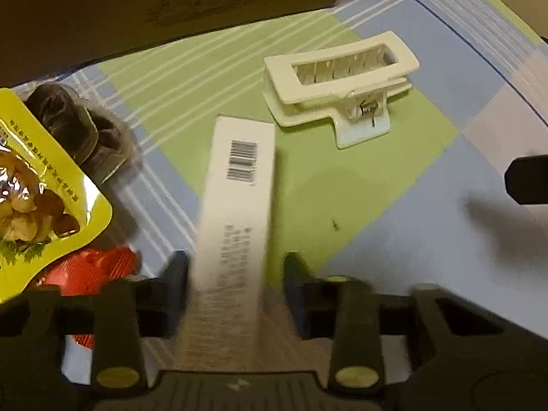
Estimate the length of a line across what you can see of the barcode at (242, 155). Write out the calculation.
Real size: about 1.6 cm
Edge pixels: (239, 181), (245, 141)
Size in the image = sqrt((245 - 239)^2 + (181 - 141)^2) = 40 px
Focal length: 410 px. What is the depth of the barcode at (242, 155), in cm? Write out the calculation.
Depth = focal length * real size / size in the image = 410 * 1.6 / 40 = 16.4 cm
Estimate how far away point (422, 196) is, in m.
0.201
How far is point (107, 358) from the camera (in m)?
0.065
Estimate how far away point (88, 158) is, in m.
0.174
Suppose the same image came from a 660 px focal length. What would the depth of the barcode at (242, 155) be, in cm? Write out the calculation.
Depth = focal length * real size / size in the image = 660 * 1.6 / 40 = 26.4 cm
